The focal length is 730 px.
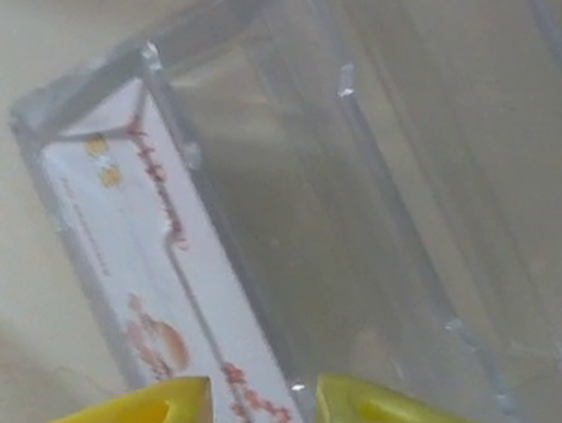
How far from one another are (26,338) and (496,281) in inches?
4.90

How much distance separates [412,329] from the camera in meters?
0.191

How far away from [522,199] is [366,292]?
0.046 m

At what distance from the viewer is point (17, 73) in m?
0.190

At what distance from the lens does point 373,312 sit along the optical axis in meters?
0.191

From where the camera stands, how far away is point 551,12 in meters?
0.174

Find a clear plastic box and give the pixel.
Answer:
(408, 153)

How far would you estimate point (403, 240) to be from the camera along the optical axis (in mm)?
189

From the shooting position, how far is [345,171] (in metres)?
0.188

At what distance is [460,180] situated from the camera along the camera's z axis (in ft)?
0.612

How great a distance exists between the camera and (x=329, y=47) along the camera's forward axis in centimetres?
18.5

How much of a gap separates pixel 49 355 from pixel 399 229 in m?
0.099

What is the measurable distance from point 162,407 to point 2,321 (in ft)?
0.428

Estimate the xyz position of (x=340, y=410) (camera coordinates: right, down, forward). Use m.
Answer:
(0.006, 0.022, 0.081)

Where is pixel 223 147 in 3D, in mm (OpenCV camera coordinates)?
(-15, -17, 189)
